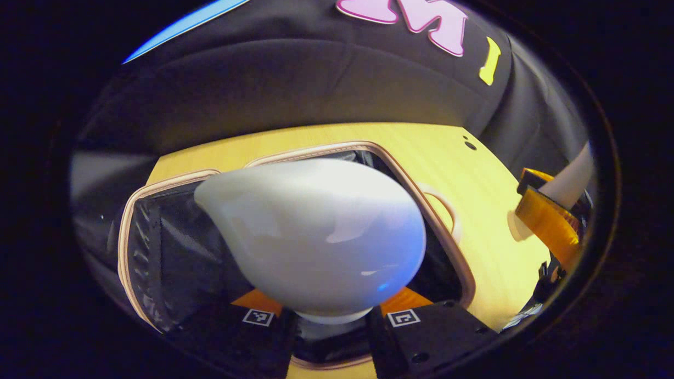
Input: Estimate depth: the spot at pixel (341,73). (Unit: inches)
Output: 10.3 inches.
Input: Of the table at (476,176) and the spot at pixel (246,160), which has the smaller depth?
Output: The spot at pixel (246,160).
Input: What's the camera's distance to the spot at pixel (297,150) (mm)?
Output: 246 millimeters.
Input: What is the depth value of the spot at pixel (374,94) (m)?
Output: 0.336 meters.
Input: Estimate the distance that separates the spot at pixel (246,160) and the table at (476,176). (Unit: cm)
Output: 61.3 centimeters.
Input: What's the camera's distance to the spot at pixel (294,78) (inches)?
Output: 9.6 inches.
